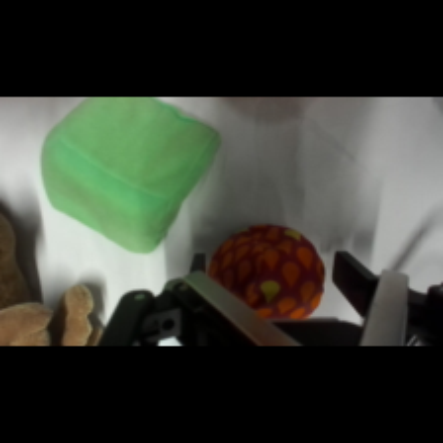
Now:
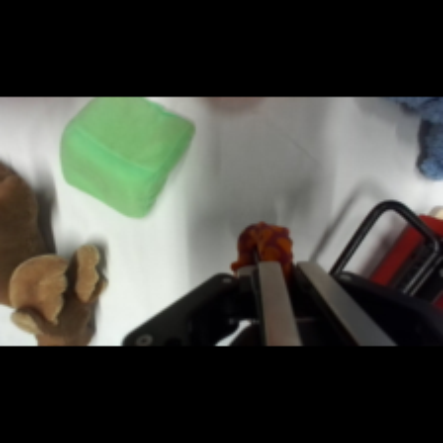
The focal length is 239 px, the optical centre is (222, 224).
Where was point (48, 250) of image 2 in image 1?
[30, 291]
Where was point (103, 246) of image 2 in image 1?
[100, 285]
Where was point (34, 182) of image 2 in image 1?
[16, 205]
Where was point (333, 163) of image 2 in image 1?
[402, 183]
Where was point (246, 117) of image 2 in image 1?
[288, 123]
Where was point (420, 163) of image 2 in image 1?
out of view
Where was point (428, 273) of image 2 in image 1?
out of view
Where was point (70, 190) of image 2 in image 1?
[58, 216]
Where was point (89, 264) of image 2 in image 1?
[80, 313]
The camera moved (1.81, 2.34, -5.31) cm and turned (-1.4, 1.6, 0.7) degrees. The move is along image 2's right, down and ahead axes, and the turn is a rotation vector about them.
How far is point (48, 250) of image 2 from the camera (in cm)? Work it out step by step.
In image 1: (30, 291)
Lens distortion: small
Corrected for the turn = (30, 291) rotated by (1.4, -1.6, -0.7) degrees = (21, 289)
Parallax in y = 289 - 250 = 39 px
Pixels from centre = 289 - 224 = 65 px
Depth = (focal length * move down - pixels from centre * move ahead) / parallax = (239 * 2.34 - 65 * (-5.31)) / 39 = (559.26 - (-345.15)) / 39 = 904.41 / 39 = 23.2 cm
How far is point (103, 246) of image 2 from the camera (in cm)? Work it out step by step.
In image 1: (100, 285)
Lens distortion: small
Corrected for the turn = (100, 285) rotated by (1.4, -1.6, -0.7) degrees = (93, 281)
Parallax in y = 281 - 246 = 35 px
Pixels from centre = 281 - 224 = 57 px
Depth = (focal length * move down - pixels from centre * move ahead) / parallax = (239 * 2.34 - 57 * (-5.31)) / 35 = (559.26 - (-302.67)) / 35 = 861.93 / 35 = 24.6 cm
